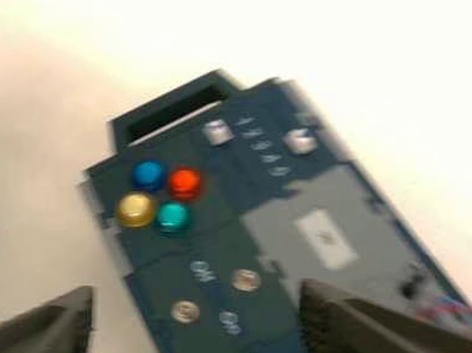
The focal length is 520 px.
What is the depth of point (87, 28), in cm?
66.3
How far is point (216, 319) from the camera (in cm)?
39.9
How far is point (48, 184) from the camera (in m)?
0.573
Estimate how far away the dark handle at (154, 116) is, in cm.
49.2
